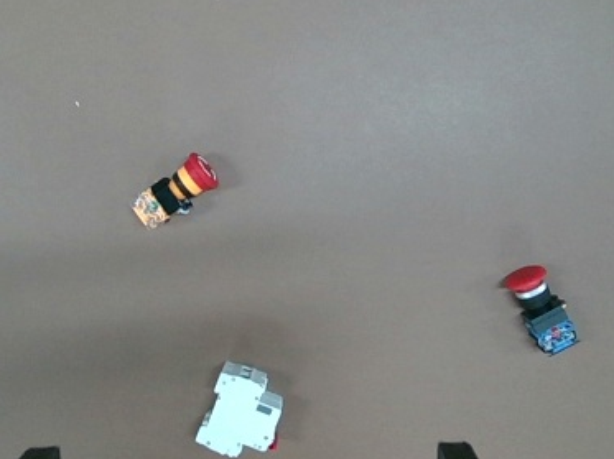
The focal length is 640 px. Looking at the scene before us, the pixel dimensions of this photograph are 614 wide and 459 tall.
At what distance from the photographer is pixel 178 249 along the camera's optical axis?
61.1 centimetres

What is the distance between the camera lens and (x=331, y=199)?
23.76 inches

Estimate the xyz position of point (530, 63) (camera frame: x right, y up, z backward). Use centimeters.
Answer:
(20.5, 15.3, -58.7)

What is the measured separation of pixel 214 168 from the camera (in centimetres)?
60.2

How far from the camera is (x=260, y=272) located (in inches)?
24.10

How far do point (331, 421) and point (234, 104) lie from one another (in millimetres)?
322

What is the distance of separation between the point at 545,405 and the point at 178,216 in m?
0.40

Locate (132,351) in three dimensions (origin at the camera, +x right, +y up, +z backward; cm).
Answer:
(-17.2, -12.0, -62.3)

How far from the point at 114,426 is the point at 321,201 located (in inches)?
12.04

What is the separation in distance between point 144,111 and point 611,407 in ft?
1.74

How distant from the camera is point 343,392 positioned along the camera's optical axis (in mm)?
624

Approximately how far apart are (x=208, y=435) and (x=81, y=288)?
0.19 metres

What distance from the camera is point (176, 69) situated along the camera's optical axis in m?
0.59

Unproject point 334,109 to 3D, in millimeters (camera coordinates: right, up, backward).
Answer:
(26, 112, -594)

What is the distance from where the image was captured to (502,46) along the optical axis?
586mm

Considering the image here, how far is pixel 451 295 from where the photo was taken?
611 millimetres

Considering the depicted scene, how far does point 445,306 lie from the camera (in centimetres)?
61.3

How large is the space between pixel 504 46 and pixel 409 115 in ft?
0.35
